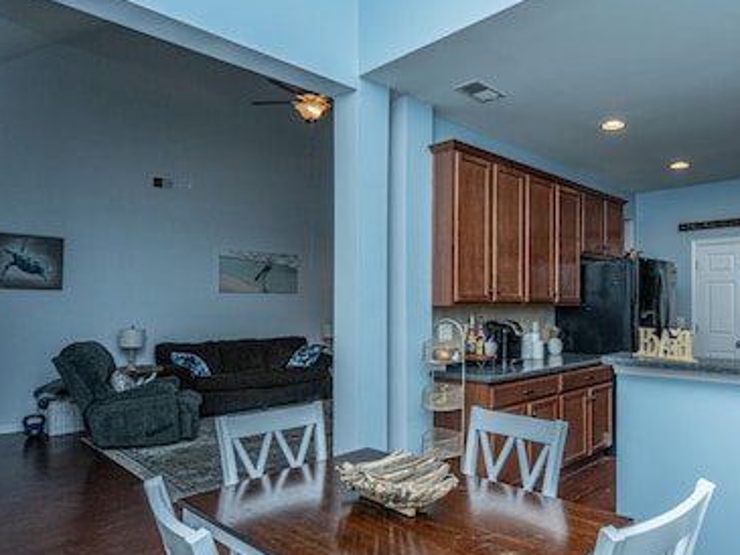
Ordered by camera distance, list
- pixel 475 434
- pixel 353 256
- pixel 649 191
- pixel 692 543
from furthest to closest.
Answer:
pixel 649 191, pixel 353 256, pixel 475 434, pixel 692 543

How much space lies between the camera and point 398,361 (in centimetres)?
363

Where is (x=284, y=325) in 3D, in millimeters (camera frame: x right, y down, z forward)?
(-1169, 735, 8571)

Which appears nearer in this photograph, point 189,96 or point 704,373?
point 704,373

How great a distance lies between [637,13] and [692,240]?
3.88 metres

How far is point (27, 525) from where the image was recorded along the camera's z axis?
11.9ft

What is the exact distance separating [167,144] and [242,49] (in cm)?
499

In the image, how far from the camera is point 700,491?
1029 mm

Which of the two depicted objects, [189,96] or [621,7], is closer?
[621,7]

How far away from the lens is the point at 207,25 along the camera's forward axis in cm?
286

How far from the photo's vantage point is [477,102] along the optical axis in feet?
12.3

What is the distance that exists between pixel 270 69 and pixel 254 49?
22 cm

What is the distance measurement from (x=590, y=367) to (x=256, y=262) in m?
5.28

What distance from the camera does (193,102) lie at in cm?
792

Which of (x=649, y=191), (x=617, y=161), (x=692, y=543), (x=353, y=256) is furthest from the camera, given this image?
(x=649, y=191)

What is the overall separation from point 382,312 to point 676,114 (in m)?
2.40

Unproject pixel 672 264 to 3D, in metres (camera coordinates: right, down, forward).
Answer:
(2.95, -0.13, 5.13)

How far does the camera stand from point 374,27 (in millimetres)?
3331

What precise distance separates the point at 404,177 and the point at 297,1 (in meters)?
1.11

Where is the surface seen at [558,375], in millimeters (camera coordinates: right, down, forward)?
(1390, 723, 3920)

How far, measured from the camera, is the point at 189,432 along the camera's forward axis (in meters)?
5.69

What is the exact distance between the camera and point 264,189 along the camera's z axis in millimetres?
8525

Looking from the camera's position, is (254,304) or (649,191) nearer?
(649,191)
